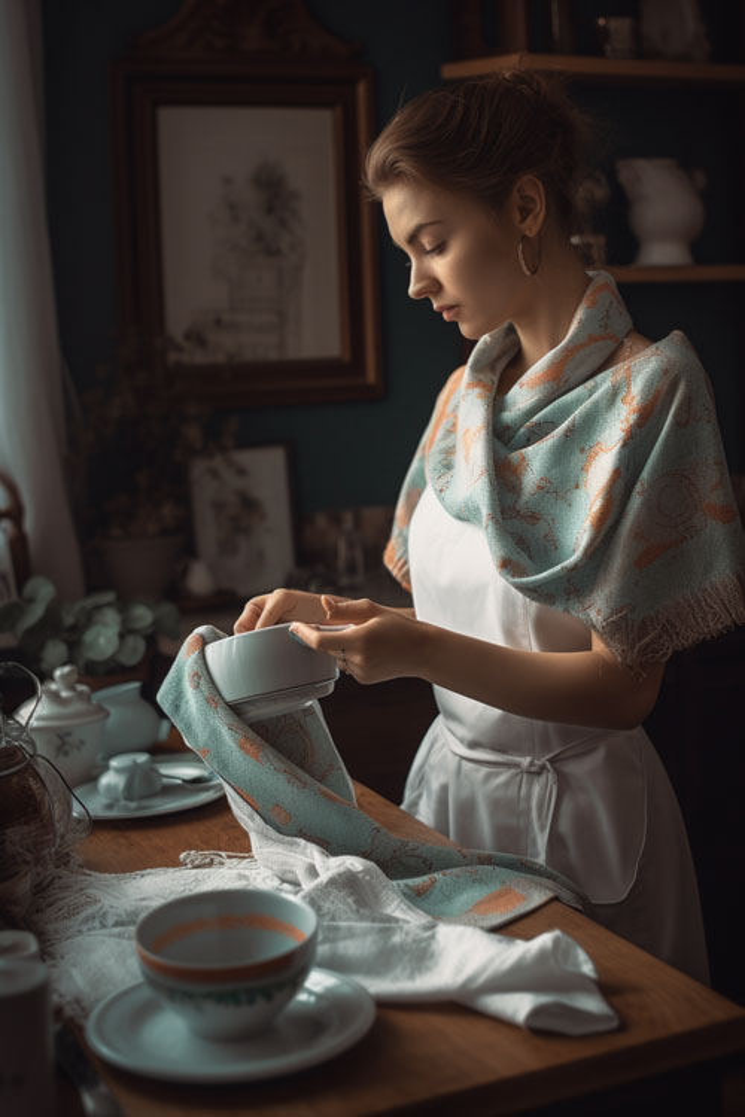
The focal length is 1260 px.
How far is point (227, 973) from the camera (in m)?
0.873
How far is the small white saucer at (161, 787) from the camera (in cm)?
146.6
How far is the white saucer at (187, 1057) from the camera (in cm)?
86.5
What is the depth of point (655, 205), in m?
3.223
